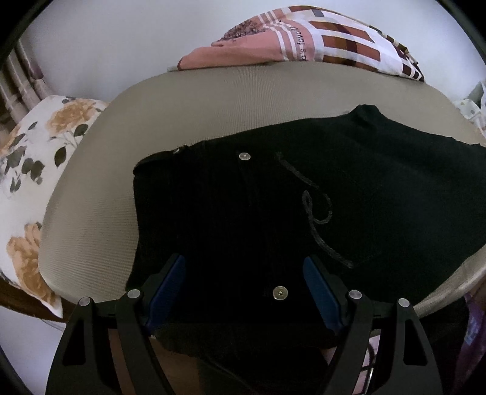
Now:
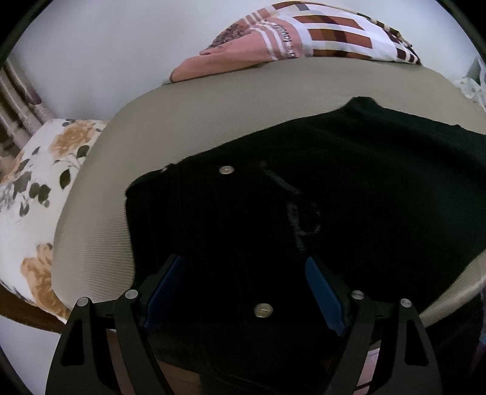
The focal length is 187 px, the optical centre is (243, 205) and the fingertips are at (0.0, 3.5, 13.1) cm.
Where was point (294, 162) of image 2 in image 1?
[306, 157]
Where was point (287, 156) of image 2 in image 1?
[299, 151]
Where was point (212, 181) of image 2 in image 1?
[229, 165]
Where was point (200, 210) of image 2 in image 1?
[215, 194]
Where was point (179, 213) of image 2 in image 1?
[192, 196]
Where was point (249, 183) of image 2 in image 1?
[265, 172]
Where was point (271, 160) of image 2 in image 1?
[286, 152]
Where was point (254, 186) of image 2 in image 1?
[269, 176]
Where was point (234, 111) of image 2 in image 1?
[244, 104]
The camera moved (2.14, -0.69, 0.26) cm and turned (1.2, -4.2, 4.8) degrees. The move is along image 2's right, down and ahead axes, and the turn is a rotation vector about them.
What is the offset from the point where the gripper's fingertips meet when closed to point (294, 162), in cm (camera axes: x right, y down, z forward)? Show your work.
Same point in image 1: (306, 157)
Lens distortion: too large to triangulate
Depth ≈ 15.3 cm
Right of the camera ≈ 4.4 cm
Down from the camera ≈ -3.7 cm
Offset = (right, down, depth) - fingertips = (4.4, -3.7, 15.3) - (0.0, 3.5, 13.1) = (4.4, -7.2, 2.2) cm
Between the fingers? no
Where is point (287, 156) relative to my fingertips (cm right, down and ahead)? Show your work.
Same point in image 1: (299, 151)
Lens distortion: too large to triangulate
Depth ≈ 15.7 cm
Right of the camera ≈ 3.8 cm
Down from the camera ≈ -4.3 cm
Offset = (right, down, depth) - fingertips = (3.8, -4.3, 15.7) - (0.0, 3.5, 13.1) = (3.8, -7.8, 2.6) cm
Between the fingers? no
